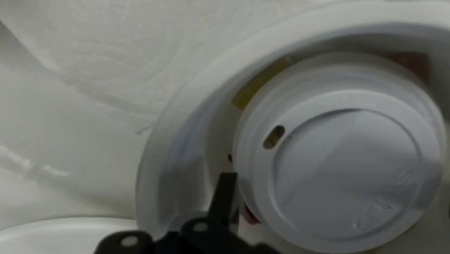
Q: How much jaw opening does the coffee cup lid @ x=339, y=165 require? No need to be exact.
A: Approximately 8 cm.
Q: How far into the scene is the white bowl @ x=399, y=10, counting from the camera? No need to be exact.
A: 10 cm.
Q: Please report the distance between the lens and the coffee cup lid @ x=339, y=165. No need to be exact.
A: That's 16 cm.
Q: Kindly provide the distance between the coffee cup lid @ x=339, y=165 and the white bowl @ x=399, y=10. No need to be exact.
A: I get 7 cm.
